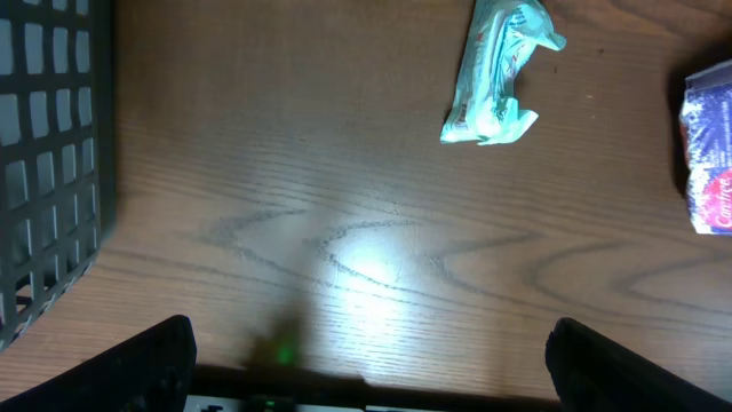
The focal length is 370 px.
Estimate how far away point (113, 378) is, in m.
0.07
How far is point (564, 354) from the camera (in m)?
0.09
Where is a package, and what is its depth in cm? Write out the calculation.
Pixel: (707, 98)
Edges: (706, 70), (706, 232)
Apparent span = 232 - 70 = 162 px
Actual span ≈ 13.7 cm
Distance from the camera = focal length × actual span / apparent span = 370 × 13.7 / 162 = 31.3 cm
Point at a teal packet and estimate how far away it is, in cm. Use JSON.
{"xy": [511, 28], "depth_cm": 24.6}
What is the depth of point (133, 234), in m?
0.35
